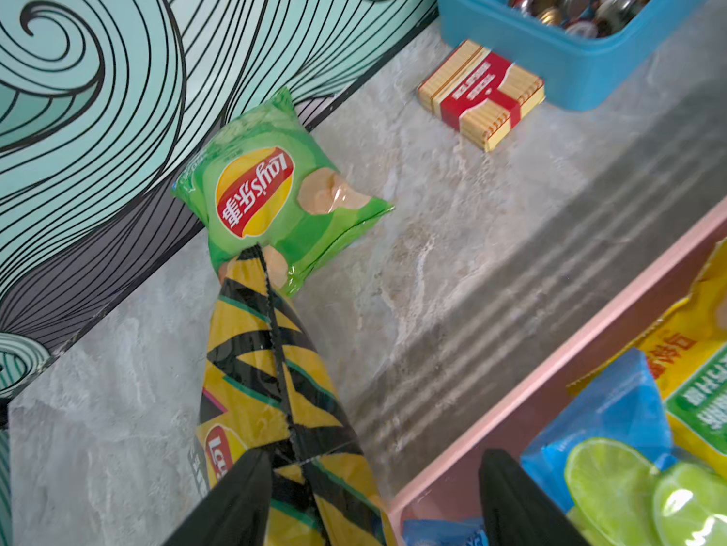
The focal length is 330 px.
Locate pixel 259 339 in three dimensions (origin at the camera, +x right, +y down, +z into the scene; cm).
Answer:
(-5.9, 3.5, 18.6)

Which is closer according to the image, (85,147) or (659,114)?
(659,114)

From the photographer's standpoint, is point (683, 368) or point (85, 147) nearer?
point (683, 368)

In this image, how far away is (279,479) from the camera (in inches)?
5.63

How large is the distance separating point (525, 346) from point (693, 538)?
120 millimetres

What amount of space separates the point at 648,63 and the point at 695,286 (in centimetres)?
19.9

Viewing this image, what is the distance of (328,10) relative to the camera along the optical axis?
0.346 metres

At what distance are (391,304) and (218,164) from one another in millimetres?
197

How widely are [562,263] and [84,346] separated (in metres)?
0.532

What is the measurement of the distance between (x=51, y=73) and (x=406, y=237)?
0.320 m

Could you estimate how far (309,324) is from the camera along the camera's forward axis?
1.006ft

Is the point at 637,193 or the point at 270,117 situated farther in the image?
the point at 270,117

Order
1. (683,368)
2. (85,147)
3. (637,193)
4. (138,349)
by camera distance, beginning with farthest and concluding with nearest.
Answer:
(138,349)
(85,147)
(637,193)
(683,368)

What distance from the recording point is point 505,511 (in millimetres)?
75

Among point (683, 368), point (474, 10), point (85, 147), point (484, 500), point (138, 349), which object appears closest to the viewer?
point (484, 500)

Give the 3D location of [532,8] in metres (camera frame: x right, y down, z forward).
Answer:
(0.151, -0.221, 0.291)

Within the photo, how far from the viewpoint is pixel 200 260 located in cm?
38.5

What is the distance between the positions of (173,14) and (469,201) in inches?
11.70

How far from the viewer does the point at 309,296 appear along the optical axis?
31.6 centimetres

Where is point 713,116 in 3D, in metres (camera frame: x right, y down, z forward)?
(0.261, -0.109, 0.237)

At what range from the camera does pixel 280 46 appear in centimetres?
34.7

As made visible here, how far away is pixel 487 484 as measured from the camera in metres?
0.088

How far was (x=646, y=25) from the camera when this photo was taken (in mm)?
226
